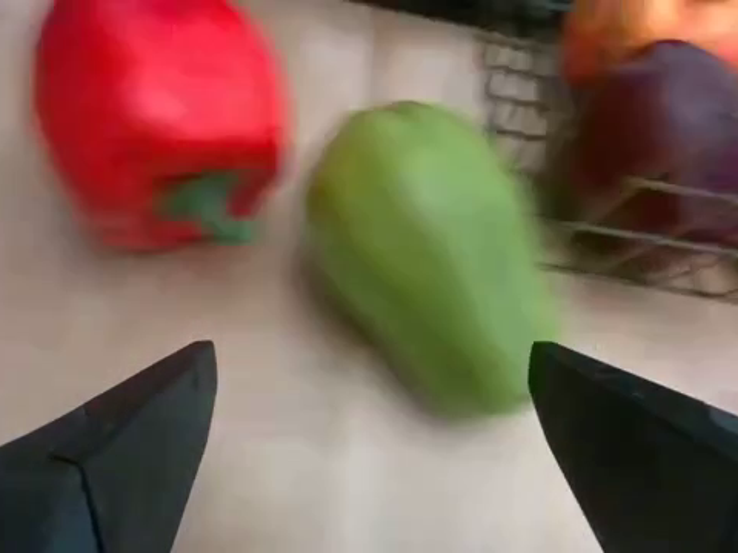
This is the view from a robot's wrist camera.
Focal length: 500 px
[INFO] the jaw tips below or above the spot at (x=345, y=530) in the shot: above
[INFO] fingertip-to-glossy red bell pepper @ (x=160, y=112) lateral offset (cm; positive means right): -5.2
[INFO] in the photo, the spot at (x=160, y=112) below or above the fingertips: above
